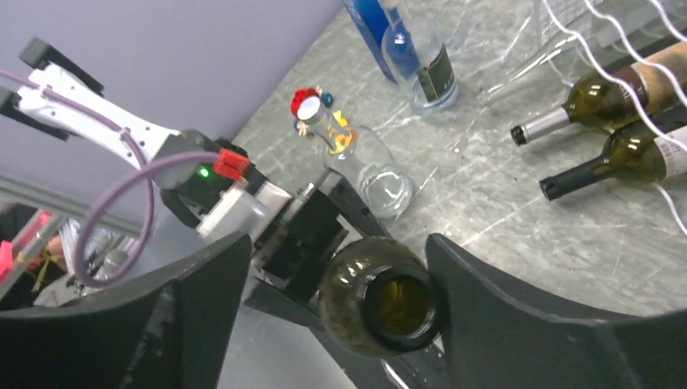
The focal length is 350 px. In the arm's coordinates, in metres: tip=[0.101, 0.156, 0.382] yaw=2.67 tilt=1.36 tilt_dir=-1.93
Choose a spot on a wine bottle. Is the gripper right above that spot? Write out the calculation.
Wine bottle: at (597, 105)
Where the gripper would land: (488, 323)
Gap right in the image ≈ 0.182 m
Gap up in the image ≈ 0.244 m
Image right, in the arm's axes = (cos(yaw), sin(yaw)) = (cos(2.67), sin(2.67)) = (-0.891, 0.454)
Image up, in the arm's axes = (-sin(yaw), cos(yaw)) = (-0.454, -0.891)
Move = gap right * image right + gap up * image up = 0.182 * (-0.891, 0.454) + 0.244 * (-0.454, -0.891) = (-0.273, -0.135) m
Target = tip + move = (0.101, 0.156) + (-0.273, -0.135) = (-0.172, 0.021) m
Length of the move = sqrt((-0.273)^2 + (-0.135)^2) = 0.305 m
Lined up (within 0.02 m)? 0.305 >= 0.02, so no
